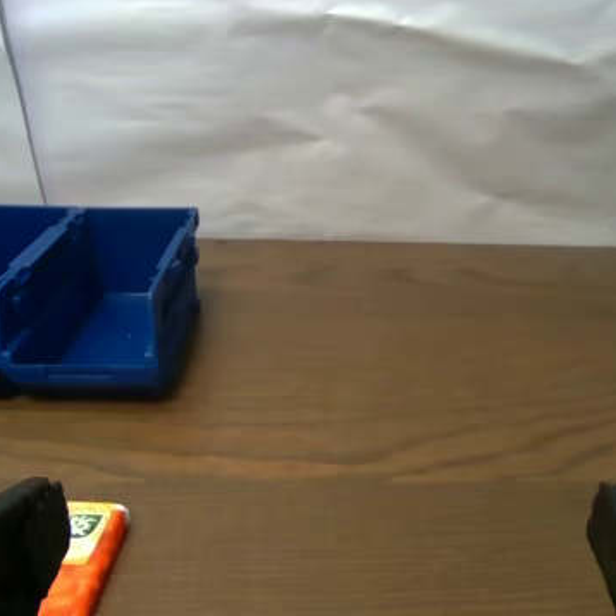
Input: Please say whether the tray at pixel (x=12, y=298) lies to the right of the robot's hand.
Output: no
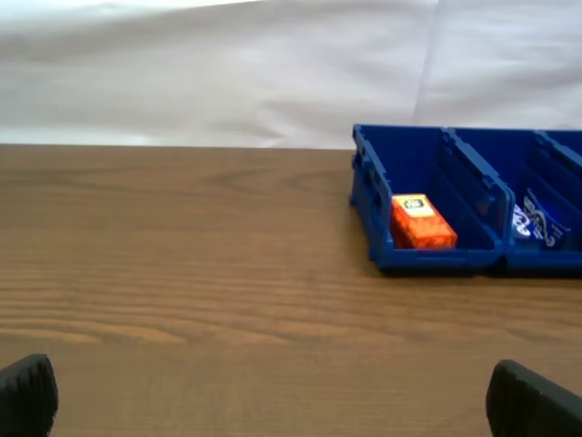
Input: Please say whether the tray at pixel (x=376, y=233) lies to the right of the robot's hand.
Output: yes
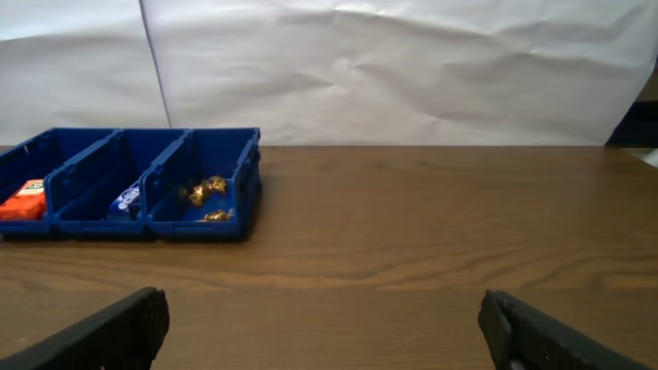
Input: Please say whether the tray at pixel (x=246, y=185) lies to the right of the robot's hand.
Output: no
